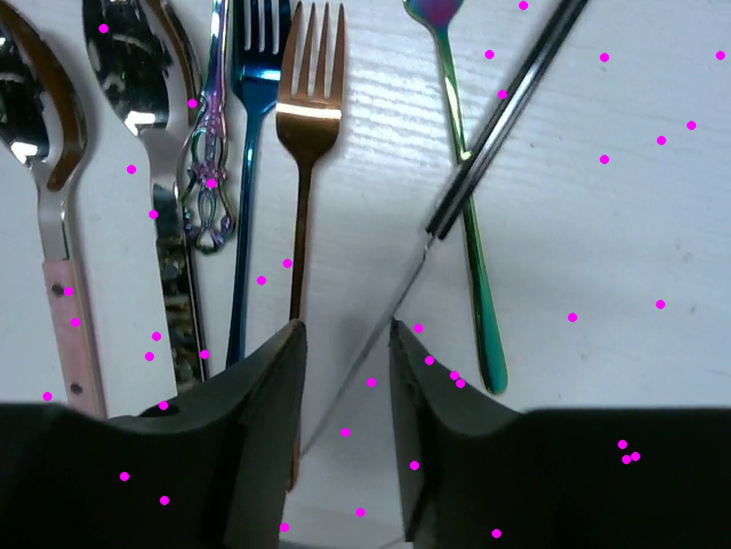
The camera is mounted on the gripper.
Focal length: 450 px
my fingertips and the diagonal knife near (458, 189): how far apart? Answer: Close to 0.067 m.
